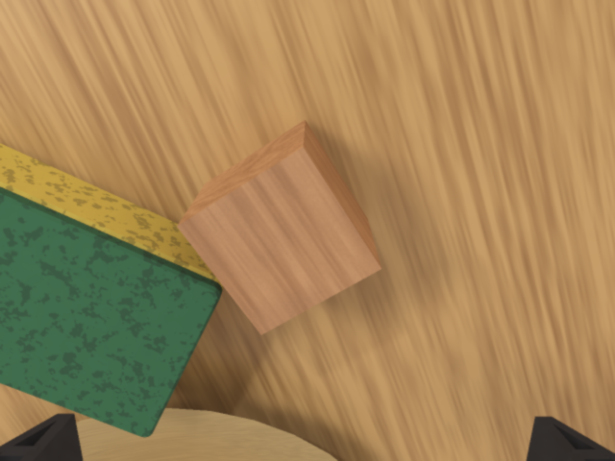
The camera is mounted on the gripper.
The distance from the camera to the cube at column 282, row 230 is 16.0 cm.
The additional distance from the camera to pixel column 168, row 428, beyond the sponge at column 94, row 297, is 4.8 cm.
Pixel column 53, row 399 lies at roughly 19.4 cm from the camera.
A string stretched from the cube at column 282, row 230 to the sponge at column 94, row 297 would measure 7.1 cm.
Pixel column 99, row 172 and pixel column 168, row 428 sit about 11.2 cm from each other.
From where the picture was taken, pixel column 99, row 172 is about 20.1 cm away.
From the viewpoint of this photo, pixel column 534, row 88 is 18.8 cm away.
